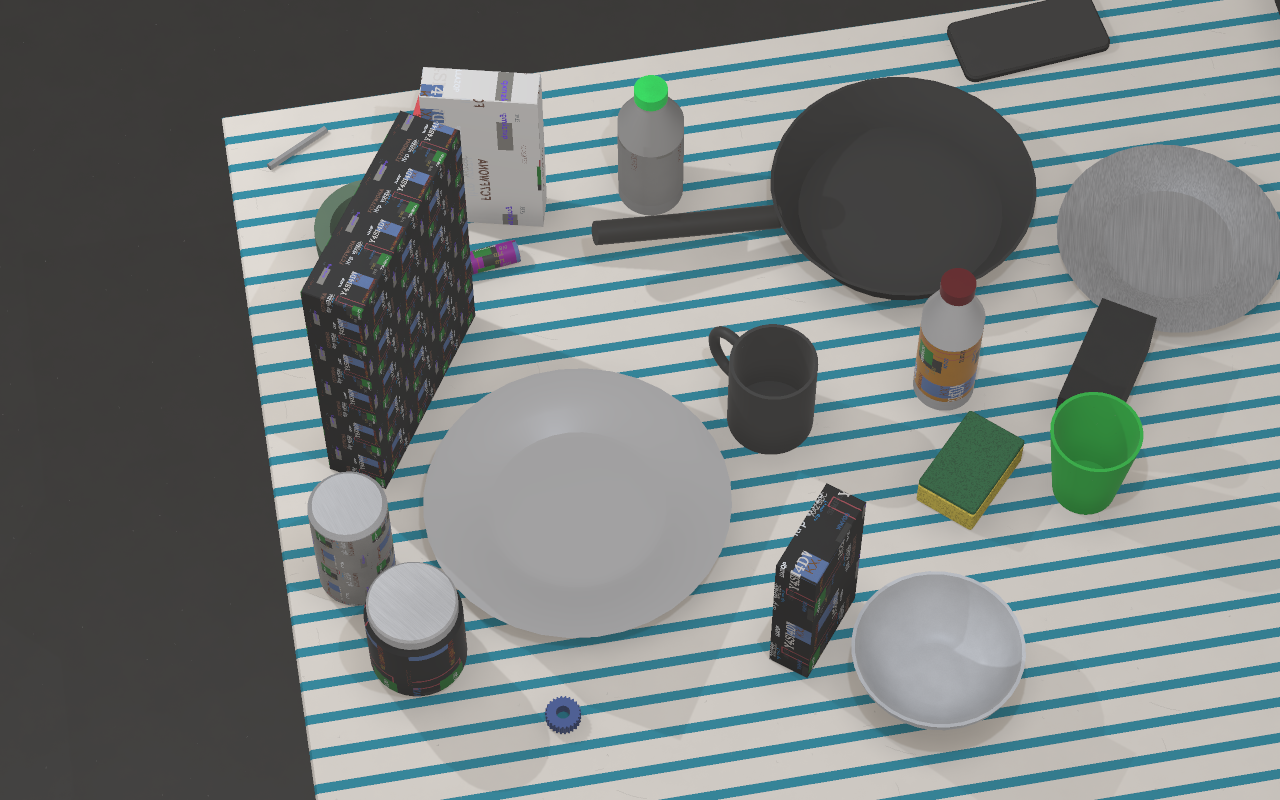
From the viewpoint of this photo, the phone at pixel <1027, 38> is 3.06 m away.
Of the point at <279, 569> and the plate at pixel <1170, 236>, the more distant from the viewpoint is the point at <279, 569>.
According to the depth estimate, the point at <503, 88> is 2.80 m from the camera.
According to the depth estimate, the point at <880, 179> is 2.98 m from the camera.
